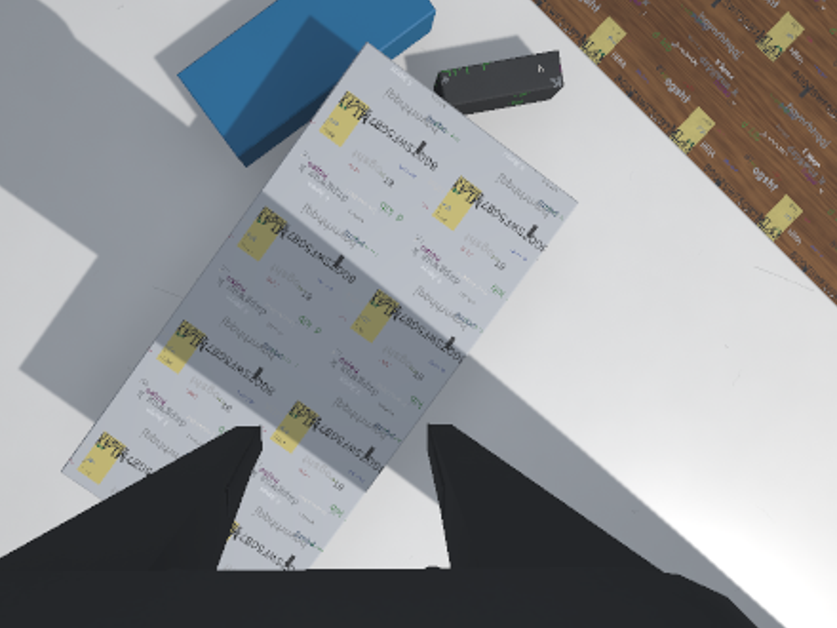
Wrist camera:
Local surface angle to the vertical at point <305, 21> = 90°
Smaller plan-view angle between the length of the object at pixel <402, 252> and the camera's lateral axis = 54°
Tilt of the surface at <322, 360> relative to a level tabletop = 0°
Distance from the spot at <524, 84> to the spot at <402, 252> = 10.7 centimeters
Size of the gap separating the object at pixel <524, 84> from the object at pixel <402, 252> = 1.0 centimeters
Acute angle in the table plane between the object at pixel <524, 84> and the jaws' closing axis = 10°
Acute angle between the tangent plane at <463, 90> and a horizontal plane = 1°
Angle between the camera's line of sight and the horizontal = 83°
